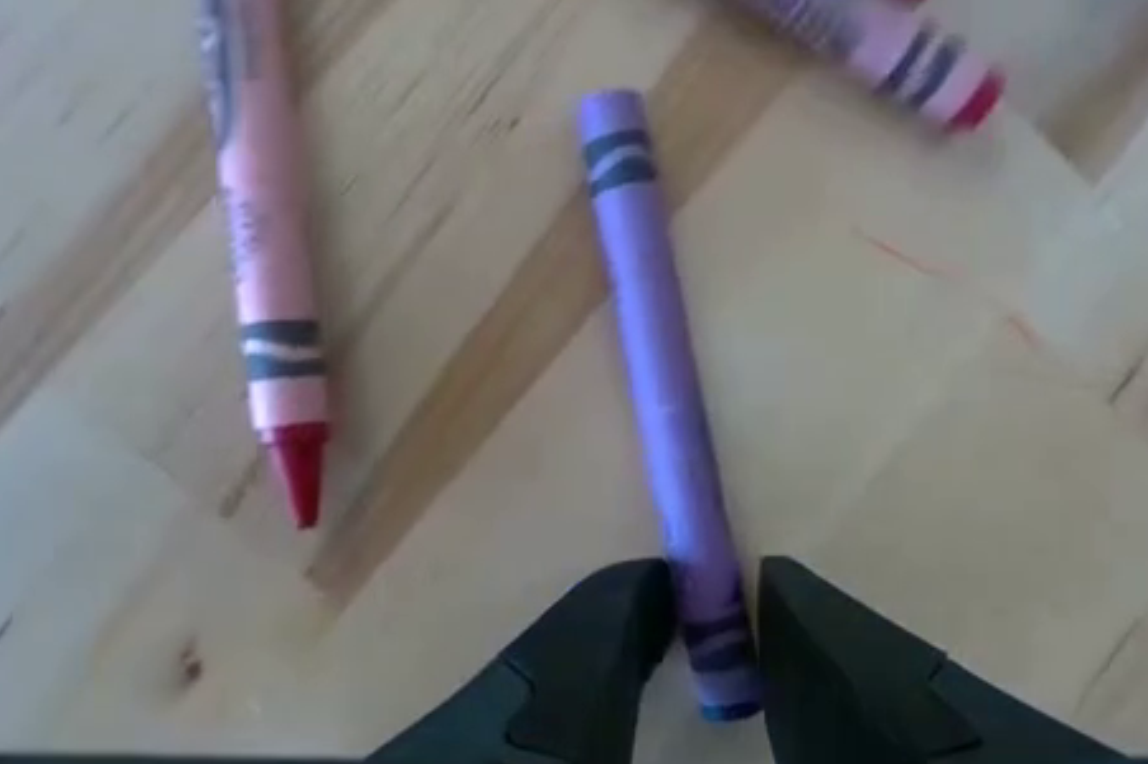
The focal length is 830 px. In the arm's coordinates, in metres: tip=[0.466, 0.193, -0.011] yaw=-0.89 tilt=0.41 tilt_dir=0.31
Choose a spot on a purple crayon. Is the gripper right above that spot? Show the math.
Purple crayon: pixel (669, 414)
Spot straight below the gripper: (704, 599)
Offset right in the picture ≈ -0.007 m
Offset up in the picture ≈ 0.023 m
Picture right, in the arm's axes = (cos(yaw), sin(yaw)) = (cos(-0.89), sin(-0.89)) = (0.629, -0.777)
Picture up, in the arm's axes = (-sin(yaw), cos(yaw)) = (0.777, 0.629)
Move = offset right × picture right + offset up × picture up = -0.007 × (0.629, -0.777) + 0.023 × (0.777, 0.629) = (0.013, 0.020) m
Target = tip + move = (0.466, 0.193) + (0.013, 0.020) = (0.479, 0.213) m
Distance to move = √(0.013² + 0.020²) = 0.024 m
Lined up (within 0.02 m)? 0.024 ≥ 0.02, so no
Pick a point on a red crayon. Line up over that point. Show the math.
Red crayon: pixel (270, 298)
Spot straight below the gripper: (704, 599)
Offset right in the picture ≈ -0.051 m
Offset up in the picture ≈ 0.035 m
Picture right, in the arm's axes = (cos(yaw), sin(yaw)) = (cos(-0.89), sin(-0.89)) = (0.629, -0.777)
Picture up, in the arm's axes = (-sin(yaw), cos(yaw)) = (0.777, 0.629)
Move = offset right × picture right + offset up × picture up = -0.051 × (0.629, -0.777) + 0.035 × (0.777, 0.629) = (-0.005, 0.062) m
Target = tip + move = (0.466, 0.193) + (-0.005, 0.062) = (0.461, 0.255) m
Distance to move = √((-0.005)² + 0.062²) = 0.062 m
Lined up before moving (within 0.02 m)? 0.062 ≥ 0.02, so no
